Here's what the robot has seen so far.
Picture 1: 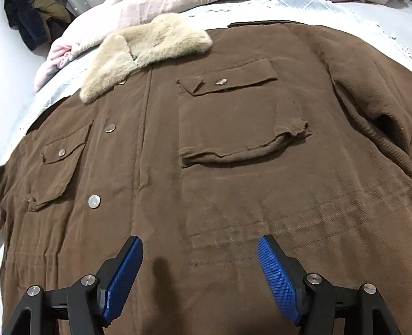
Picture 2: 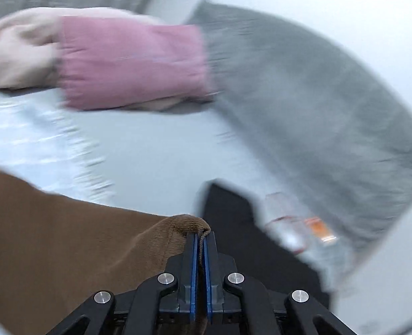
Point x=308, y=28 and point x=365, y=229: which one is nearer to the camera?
Point x=365, y=229
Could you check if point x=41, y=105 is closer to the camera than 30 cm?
No
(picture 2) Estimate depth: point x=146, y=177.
43.3 cm
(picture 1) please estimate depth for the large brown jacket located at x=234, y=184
16.2 cm
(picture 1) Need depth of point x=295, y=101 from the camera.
16.8 cm
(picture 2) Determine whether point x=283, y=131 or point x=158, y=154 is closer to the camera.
Point x=158, y=154
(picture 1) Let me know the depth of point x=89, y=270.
15.8 cm
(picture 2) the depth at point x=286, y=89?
89.0 cm
